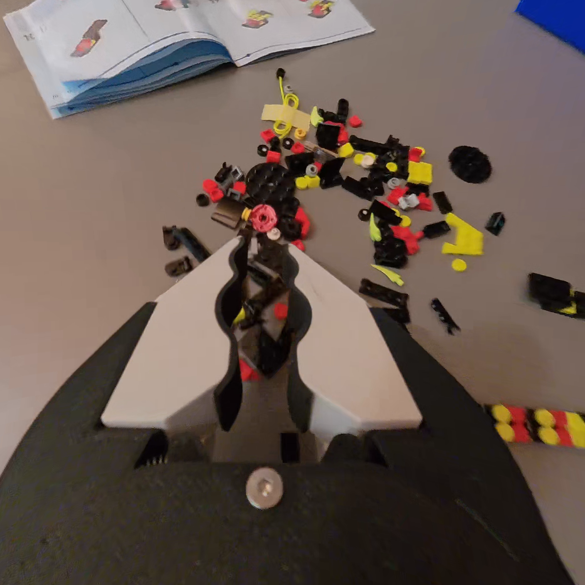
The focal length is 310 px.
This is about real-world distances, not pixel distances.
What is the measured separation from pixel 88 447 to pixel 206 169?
173 millimetres

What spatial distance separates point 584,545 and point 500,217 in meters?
0.180

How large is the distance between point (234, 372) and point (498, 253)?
210 mm

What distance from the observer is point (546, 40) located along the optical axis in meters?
0.309

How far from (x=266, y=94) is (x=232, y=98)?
0.026m

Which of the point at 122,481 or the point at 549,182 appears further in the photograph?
the point at 549,182

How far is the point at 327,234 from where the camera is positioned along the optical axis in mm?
194

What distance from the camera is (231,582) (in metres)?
0.043

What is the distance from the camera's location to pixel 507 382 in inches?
7.37

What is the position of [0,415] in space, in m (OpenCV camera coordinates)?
(-0.130, 0.054, 0.131)

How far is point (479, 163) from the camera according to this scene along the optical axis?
23.3cm

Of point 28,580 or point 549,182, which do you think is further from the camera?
point 549,182

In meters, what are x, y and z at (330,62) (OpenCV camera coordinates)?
(0.030, -0.188, 0.244)

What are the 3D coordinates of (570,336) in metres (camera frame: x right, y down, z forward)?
(0.168, 0.025, 0.205)

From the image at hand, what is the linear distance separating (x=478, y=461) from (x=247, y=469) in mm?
43

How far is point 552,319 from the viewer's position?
20.7 centimetres

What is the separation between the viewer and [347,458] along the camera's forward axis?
6.0cm

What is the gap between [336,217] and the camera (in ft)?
0.654

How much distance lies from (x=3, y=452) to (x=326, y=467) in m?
0.154

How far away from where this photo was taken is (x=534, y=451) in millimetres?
178
